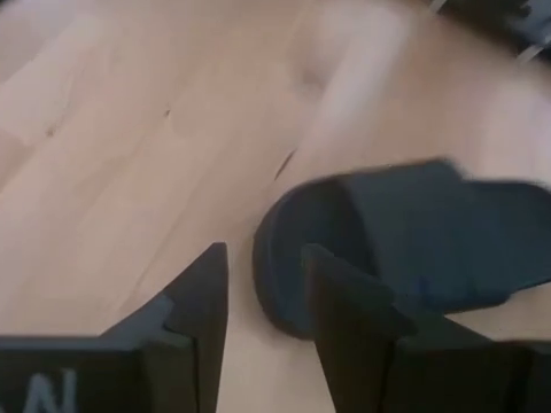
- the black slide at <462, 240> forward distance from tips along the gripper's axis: 0.094 meters.
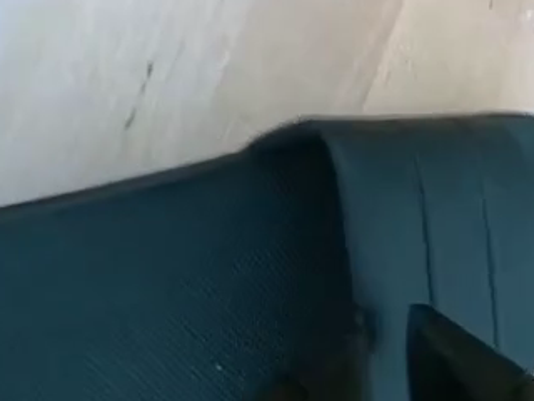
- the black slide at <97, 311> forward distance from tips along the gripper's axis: 0.029 meters.
